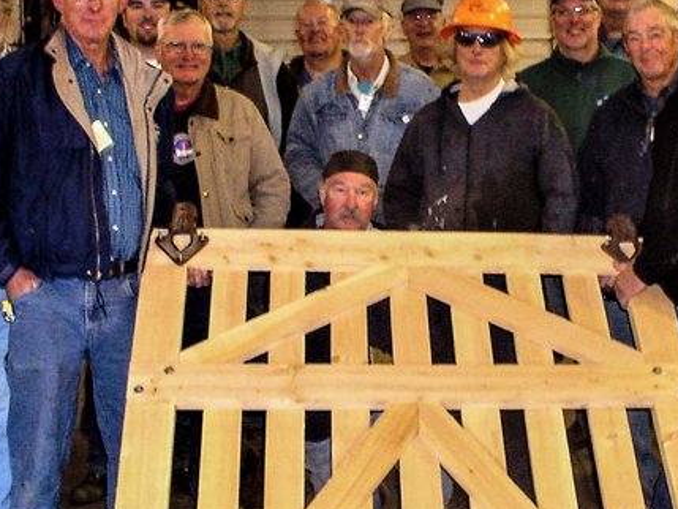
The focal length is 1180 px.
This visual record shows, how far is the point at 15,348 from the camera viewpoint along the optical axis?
3978 millimetres

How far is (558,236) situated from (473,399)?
27.5 inches

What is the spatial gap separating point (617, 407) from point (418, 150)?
57.1 inches

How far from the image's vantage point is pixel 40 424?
397cm

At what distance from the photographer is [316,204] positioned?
17.5 feet

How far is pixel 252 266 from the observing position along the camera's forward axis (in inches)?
148

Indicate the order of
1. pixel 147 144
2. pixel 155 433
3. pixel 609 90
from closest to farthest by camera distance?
1. pixel 155 433
2. pixel 147 144
3. pixel 609 90

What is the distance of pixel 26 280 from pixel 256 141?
1247mm

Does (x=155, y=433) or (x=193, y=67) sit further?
(x=193, y=67)

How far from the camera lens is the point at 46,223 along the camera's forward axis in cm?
389

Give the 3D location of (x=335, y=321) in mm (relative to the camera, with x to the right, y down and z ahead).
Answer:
(-8, 205, 3630)

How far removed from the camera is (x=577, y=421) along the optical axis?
5766 millimetres

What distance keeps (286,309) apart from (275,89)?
252 centimetres

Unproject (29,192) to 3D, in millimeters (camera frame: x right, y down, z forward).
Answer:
(-1008, -204, 3897)

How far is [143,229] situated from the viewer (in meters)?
4.06

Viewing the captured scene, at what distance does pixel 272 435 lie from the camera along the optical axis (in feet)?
11.1

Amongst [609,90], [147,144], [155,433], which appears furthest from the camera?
[609,90]

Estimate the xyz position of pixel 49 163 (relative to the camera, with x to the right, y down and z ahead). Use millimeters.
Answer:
(-940, -297, 3889)

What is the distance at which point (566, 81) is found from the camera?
5.29 metres

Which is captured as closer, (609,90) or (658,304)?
(658,304)

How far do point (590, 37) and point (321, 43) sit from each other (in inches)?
57.4

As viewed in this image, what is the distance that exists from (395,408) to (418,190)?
4.36ft
